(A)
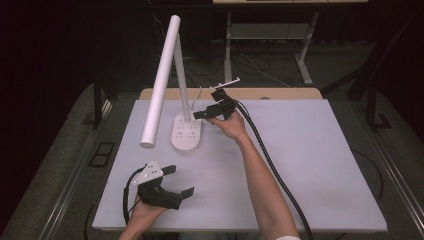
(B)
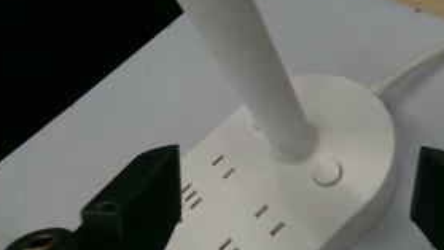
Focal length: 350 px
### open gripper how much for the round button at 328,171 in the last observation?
14 millimetres

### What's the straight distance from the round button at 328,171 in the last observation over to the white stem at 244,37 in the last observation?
80 millimetres

